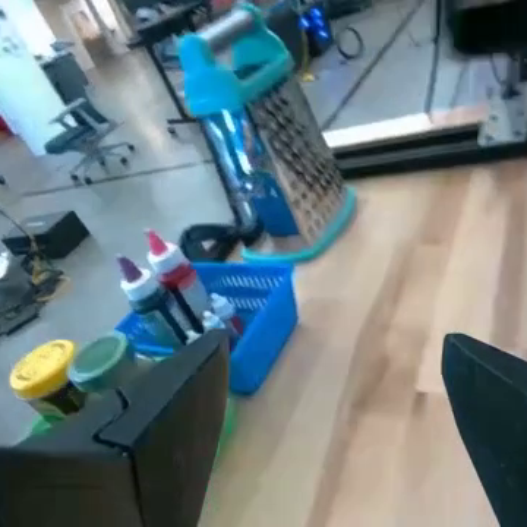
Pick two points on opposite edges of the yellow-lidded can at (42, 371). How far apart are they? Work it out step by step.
Physical span: about 5.1 cm
Endpoints: (38, 347), (52, 416)
Span in pixels = sqrt((52 - 38)^2 + (416 - 347)^2) = 70 px
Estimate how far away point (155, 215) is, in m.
3.180
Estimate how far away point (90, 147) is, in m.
4.553
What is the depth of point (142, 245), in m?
2.884
